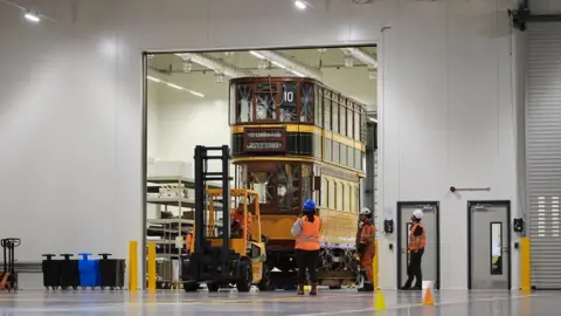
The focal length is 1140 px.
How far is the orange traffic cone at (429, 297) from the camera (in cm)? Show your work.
Endpoints: (430, 287), (427, 305)
Physical span ≈ 23.8 cm
Span in pixels = √((430 − 427)² + (305 − 287)²) = 18 px
Depth = focal length × physical span / span in pixels = 1140 × 23.8 / 18 = 1507.3 cm
